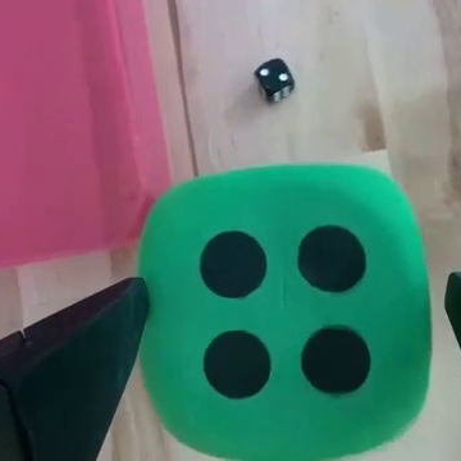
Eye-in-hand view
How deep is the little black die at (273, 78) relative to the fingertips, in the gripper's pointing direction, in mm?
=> 93 millimeters
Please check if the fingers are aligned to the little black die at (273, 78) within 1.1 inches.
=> no
